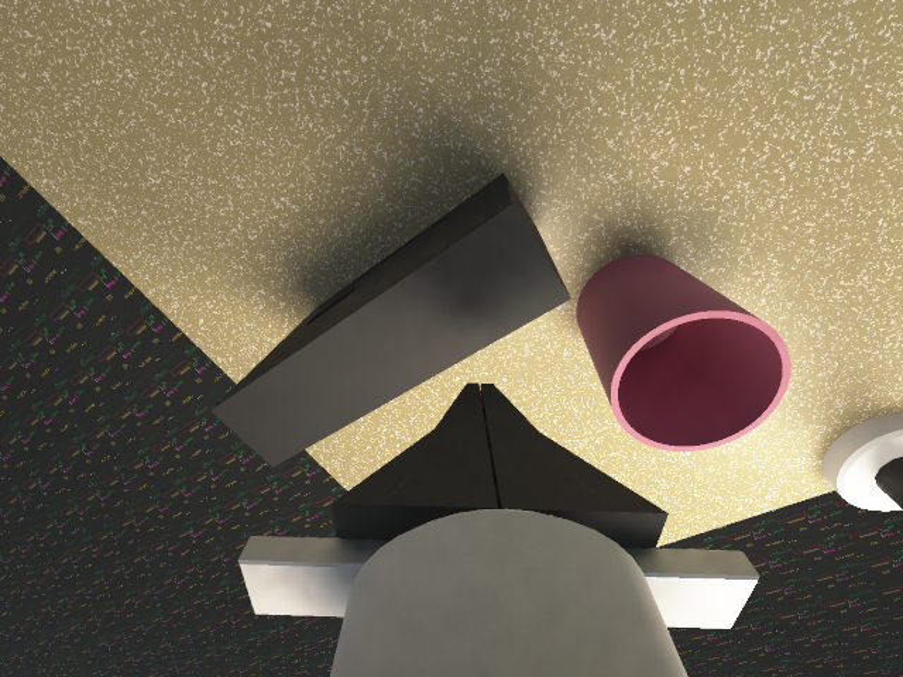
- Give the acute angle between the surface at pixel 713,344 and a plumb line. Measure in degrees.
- 1 degree
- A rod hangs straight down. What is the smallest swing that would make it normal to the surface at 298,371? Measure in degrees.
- 0 degrees
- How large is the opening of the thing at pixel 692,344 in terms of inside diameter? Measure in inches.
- 3.1 inches
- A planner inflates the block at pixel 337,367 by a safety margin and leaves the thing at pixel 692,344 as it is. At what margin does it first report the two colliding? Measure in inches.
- 2.1 inches
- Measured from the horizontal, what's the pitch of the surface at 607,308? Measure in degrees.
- 89 degrees
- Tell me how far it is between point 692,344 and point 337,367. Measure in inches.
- 9.4 inches
